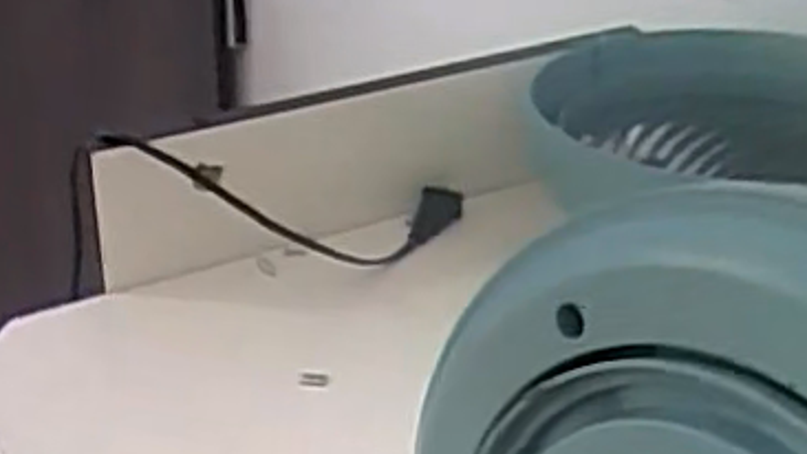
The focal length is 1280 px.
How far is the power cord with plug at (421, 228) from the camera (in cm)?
81.5
